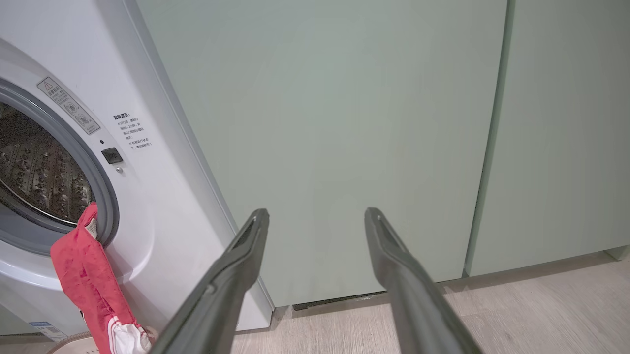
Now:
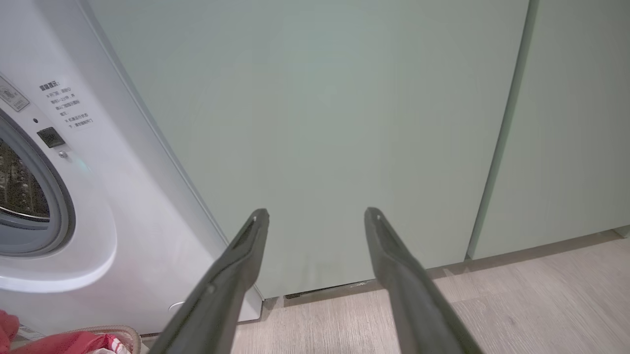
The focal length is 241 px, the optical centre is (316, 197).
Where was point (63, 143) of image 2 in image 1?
[121, 161]
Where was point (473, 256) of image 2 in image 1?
[470, 273]
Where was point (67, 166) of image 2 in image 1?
[121, 179]
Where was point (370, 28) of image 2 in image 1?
[372, 79]
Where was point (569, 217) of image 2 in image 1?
[558, 238]
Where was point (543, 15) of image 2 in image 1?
[513, 67]
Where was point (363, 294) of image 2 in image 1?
[367, 308]
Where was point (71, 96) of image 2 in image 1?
[137, 124]
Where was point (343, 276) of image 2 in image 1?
[348, 288]
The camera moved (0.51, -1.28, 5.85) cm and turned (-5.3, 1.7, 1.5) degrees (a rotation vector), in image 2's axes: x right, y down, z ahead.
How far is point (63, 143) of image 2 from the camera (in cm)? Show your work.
Same point in image 1: (121, 161)
Lens distortion: too large to triangulate
Depth ≈ 28.1 cm
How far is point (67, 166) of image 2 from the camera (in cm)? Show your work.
Same point in image 1: (121, 179)
Lens distortion: too large to triangulate
Depth ≈ 30.1 cm
